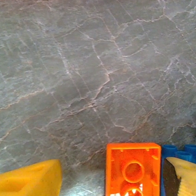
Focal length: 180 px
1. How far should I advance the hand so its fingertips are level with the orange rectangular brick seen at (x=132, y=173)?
0.011 m
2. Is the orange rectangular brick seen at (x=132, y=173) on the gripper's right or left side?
right
